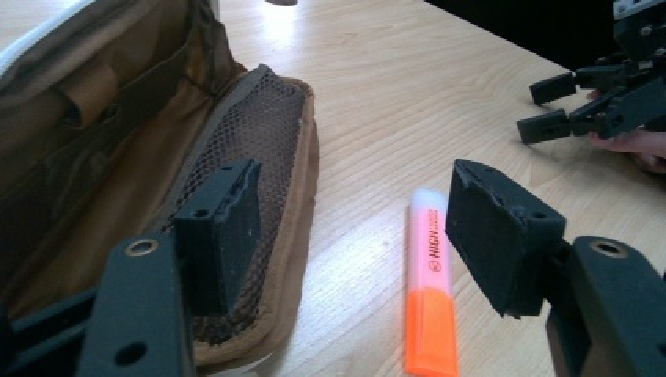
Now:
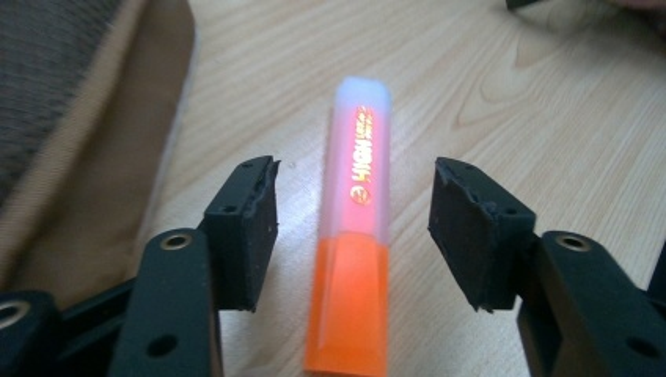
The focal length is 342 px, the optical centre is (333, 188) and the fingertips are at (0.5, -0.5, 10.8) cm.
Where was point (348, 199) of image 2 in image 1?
[427, 267]
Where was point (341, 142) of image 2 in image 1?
[418, 230]
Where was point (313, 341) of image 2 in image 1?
[412, 351]
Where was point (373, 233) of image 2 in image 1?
[444, 289]
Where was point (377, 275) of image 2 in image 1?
[449, 314]
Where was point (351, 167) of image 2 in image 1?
[426, 247]
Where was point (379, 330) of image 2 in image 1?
[453, 348]
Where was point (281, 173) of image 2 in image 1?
[376, 249]
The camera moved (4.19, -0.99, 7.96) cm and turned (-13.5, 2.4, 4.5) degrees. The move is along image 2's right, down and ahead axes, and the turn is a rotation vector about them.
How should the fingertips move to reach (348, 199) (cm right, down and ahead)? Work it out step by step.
Same point in image 1: (427, 267)
Lens distortion: small
With the camera's turn undone = (427, 267) rotated by (13.5, -2.4, -4.5) degrees = (412, 178)
Disparity in x = 412 − 348 = 64 px
Pixels from centre = 412 − 333 = 79 px
Depth = (focal length × move right − pixels from centre × move ahead) ÷ disparity = (342 × 4.19 − 79 × 7.96) ÷ 64 = (1432.98 − 628.84) ÷ 64 = 804.14 ÷ 64 = 12.6 cm
Right of the camera = (x − centre x) × depth ÷ focal length = (348 − 333) × 12.6 ÷ 342 = 0.6 cm
Down from the camera = (y − centre y) × depth ÷ focal length = (199 − 188) × 12.6 ÷ 342 = 0.4 cm
Offset = (right, down, depth) − fingertips = (0.6, 0.4, 12.6) − (0.5, -0.5, 10.8) = (0.1, 0.9, 1.8) cm
If I closed now, would that point be between the fingertips? maybe
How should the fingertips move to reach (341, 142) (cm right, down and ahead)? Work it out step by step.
Same point in image 1: (418, 230)
Lens distortion: small
With the camera's turn undone = (418, 230) rotated by (13.5, -2.4, -4.5) degrees = (403, 143)
Disparity in x = 403 − 341 = 62 px
Pixels from centre = 403 − 333 = 70 px
Depth = (focal length × move right − pixels from centre × move ahead) ÷ disparity = (342 × 4.19 − 70 × 7.96) ÷ 62 = (1432.98 − 557.2) ÷ 62 = 875.78 ÷ 62 = 14.1 cm
Right of the camera = (x − centre x) × depth ÷ focal length = (341 − 333) × 14.1 ÷ 342 = 0.3 cm
Down from the camera = (y − centre y) × depth ÷ focal length = (142 − 188) × 14.1 ÷ 342 = -1.9 cm
Offset = (right, down, depth) − fingertips = (0.3, -1.9, 14.1) − (0.5, -0.5, 10.8) = (-0.2, -1.4, 3.3) cm
If I closed now, would that point be between the fingertips? no
